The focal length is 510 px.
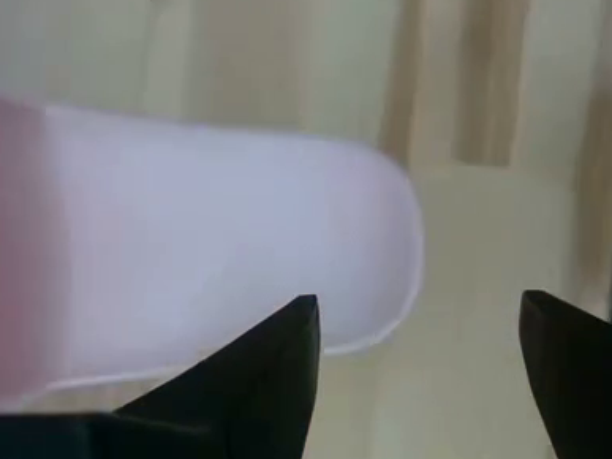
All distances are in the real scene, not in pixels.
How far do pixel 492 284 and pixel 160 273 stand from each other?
131 mm

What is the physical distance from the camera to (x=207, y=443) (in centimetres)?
5.3

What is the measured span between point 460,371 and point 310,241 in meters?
0.083

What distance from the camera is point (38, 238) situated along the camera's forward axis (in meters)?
0.191

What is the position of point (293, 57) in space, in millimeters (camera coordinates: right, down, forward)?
(-4, -65, 197)

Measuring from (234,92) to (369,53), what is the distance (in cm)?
5.4

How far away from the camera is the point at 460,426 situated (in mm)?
209

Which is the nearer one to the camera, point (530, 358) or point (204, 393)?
point (204, 393)

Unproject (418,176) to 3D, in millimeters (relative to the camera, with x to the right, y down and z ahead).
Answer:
(45, -21, 201)

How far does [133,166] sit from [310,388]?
0.429 feet

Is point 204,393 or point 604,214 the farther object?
point 604,214

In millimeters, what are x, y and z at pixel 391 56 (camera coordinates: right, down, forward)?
(34, -68, 198)

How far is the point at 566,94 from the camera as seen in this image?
20.1 centimetres

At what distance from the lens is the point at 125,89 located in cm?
19.6

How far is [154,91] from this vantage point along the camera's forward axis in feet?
0.644

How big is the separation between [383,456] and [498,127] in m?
0.144

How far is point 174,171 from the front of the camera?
198 mm

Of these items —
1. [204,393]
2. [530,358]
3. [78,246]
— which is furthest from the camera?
[78,246]

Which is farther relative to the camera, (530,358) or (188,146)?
(188,146)

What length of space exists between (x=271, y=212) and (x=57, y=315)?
0.273ft

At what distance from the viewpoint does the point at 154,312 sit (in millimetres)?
199

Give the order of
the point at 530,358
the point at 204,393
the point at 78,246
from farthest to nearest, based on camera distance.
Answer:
the point at 78,246 > the point at 530,358 > the point at 204,393

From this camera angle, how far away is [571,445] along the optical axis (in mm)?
80
